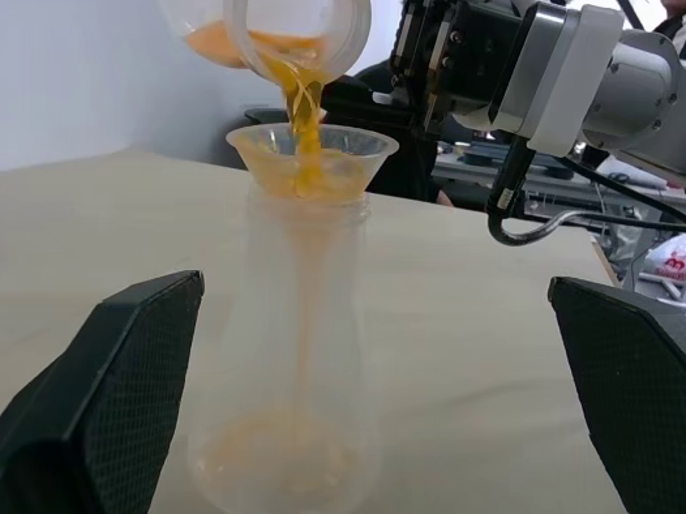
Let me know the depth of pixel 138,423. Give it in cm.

The z-distance from the camera to pixel 138,423 is 7.0cm.

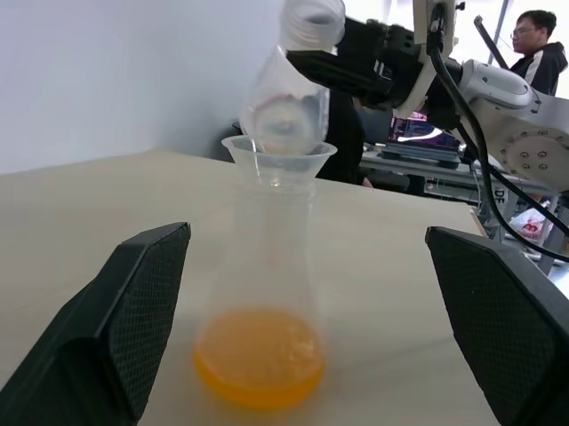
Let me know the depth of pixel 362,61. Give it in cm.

The z-distance from the camera to pixel 362,61 is 24.1cm.

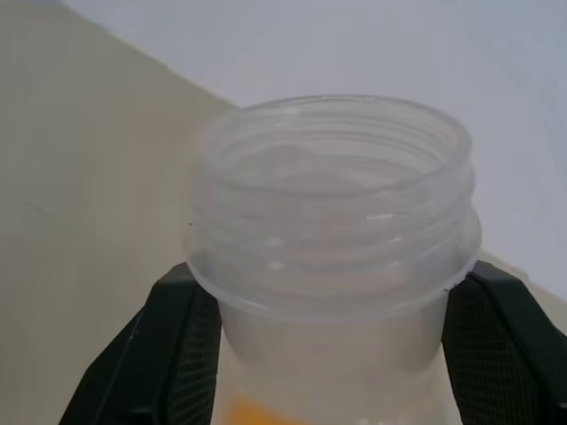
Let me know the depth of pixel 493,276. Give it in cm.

The z-distance from the camera to pixel 493,276 is 7.4cm.

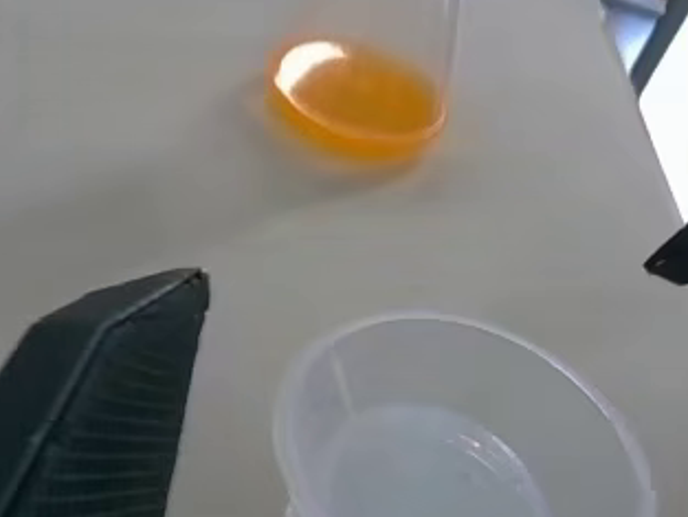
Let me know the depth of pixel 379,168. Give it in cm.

The z-distance from the camera to pixel 379,168 is 45.2cm.

